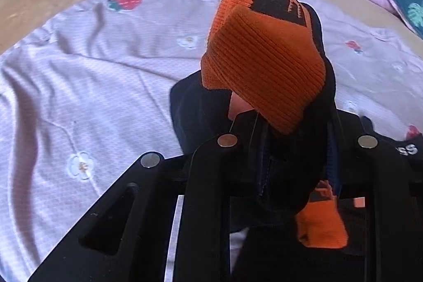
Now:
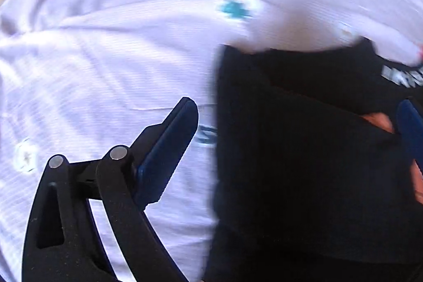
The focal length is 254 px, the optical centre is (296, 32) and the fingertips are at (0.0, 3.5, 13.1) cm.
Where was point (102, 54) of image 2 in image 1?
[161, 98]
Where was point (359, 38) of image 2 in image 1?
[361, 117]
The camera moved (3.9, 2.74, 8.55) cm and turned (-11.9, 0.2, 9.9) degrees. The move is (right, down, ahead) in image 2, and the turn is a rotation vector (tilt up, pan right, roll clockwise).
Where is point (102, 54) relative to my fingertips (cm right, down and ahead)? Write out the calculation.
In image 1: (161, 98)
Lens distortion: too large to triangulate
Depth by eye ≈ 19.6 cm
Right of the camera ≈ -19.1 cm
Down from the camera ≈ 2.2 cm
Offset = (right, down, depth) − fingertips = (-19.1, 2.2, 19.6) − (0.0, 3.5, 13.1) = (-19.1, -1.3, 6.5) cm
Is that point where the fingertips would close? no
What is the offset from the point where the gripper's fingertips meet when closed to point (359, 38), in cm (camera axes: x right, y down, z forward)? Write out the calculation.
In image 1: (361, 117)
Lens distortion: too large to triangulate
Depth by eye ≈ 31.6 cm
Right of the camera ≈ 8.0 cm
Down from the camera ≈ 0.8 cm
Offset = (right, down, depth) − fingertips = (8.0, 0.8, 31.6) − (0.0, 3.5, 13.1) = (8.0, -2.7, 18.5) cm
Is that point where the fingertips would close? no
